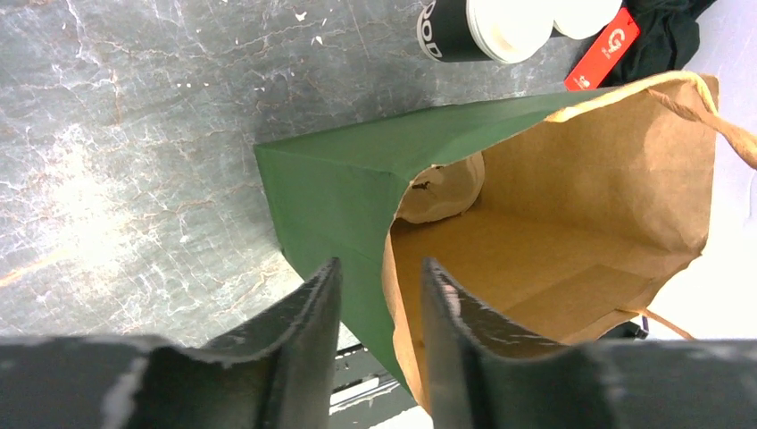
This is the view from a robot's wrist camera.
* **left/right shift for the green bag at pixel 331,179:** left by 24 millimeters
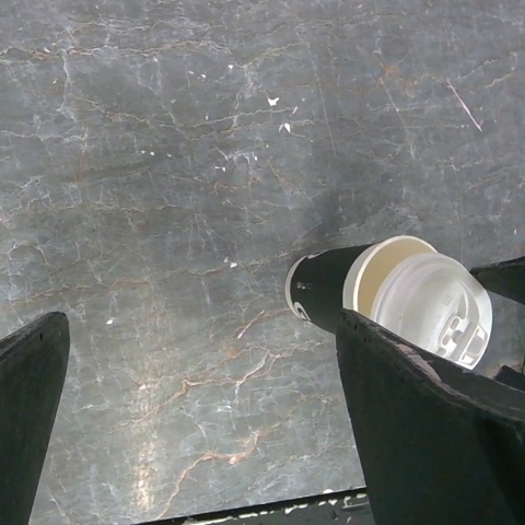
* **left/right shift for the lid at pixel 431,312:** right by 146 millimeters
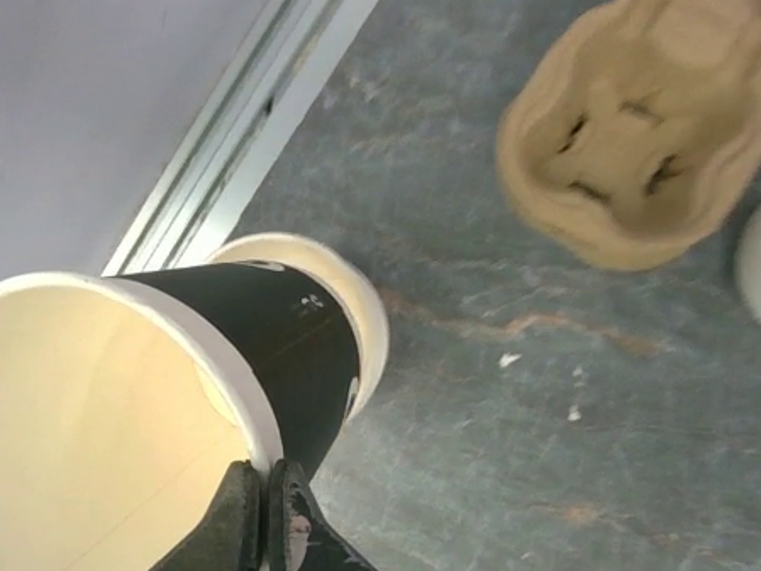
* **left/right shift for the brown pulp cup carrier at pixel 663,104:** right by 193 millimeters
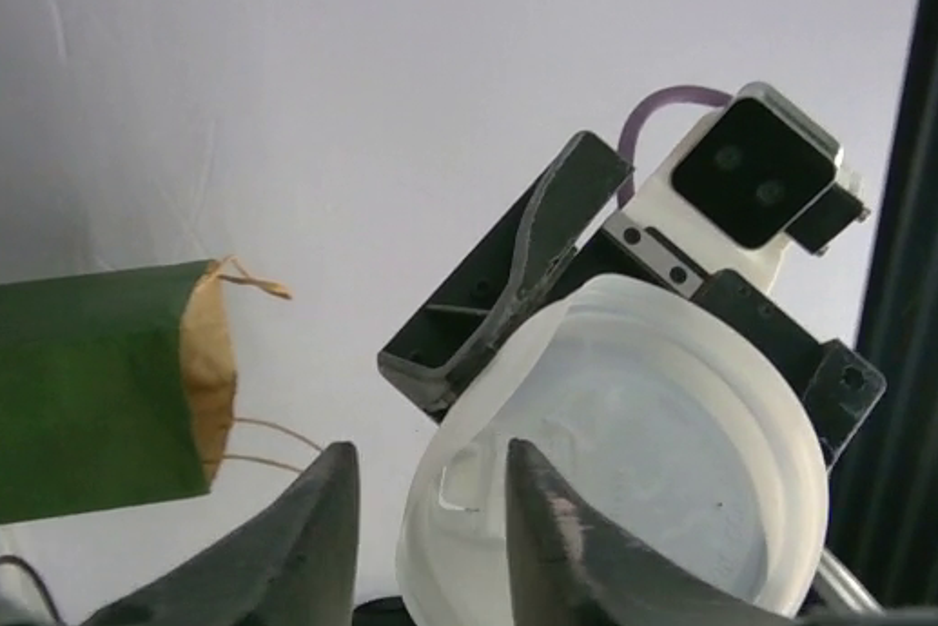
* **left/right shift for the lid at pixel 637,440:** right by 46 millimeters
